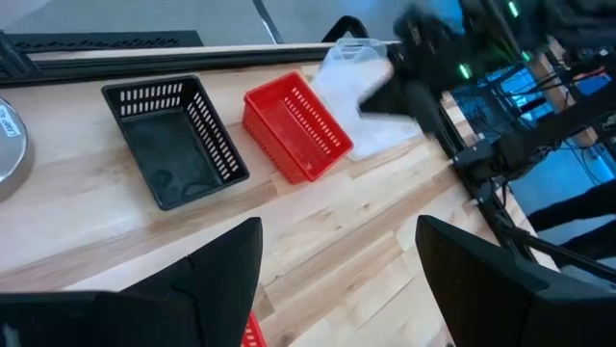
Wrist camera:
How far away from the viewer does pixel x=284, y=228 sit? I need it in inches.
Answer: 17.7 inches
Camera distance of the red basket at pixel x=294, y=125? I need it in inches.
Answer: 20.7 inches
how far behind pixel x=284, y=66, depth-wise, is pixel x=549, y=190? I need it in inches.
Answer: 88.6 inches
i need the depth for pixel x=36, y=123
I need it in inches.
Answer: 13.3 inches
